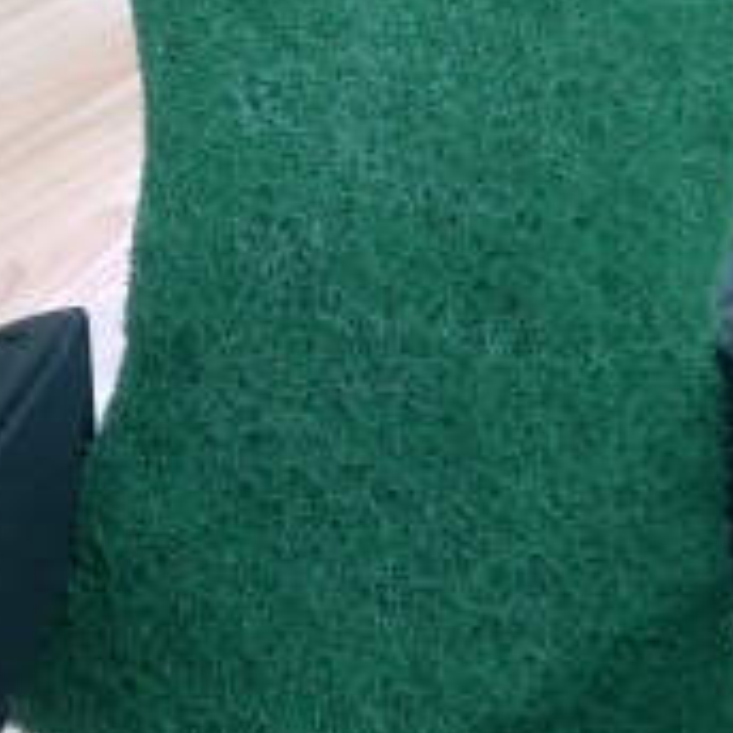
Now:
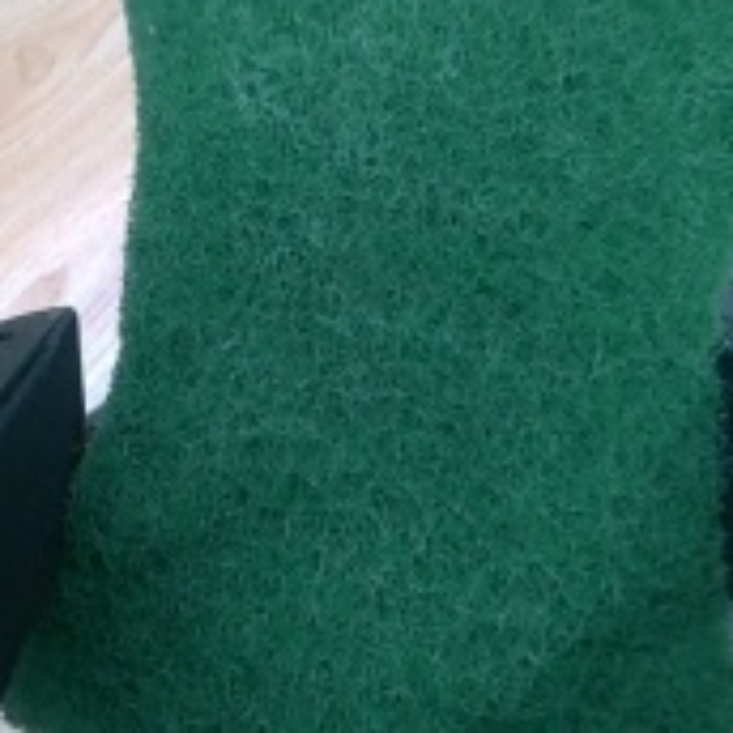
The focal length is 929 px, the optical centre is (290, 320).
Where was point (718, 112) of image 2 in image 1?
moved
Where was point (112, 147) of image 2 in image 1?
hidden
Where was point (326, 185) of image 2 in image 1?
moved
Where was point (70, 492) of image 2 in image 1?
on the gripper
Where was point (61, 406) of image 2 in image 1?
on the gripper
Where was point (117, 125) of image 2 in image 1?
hidden
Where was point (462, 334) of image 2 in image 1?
moved
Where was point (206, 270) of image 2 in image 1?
moved
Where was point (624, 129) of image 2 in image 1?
moved
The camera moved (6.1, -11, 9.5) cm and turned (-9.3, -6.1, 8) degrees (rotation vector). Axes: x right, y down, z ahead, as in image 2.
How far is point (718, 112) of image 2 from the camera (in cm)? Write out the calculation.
Match in image 1: it moved, so can't triangulate
Estimated depth ≈ 8.3 cm
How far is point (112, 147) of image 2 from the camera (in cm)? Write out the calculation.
Match in image 1: hidden, so can't triangulate
Estimated depth ≈ 25.4 cm
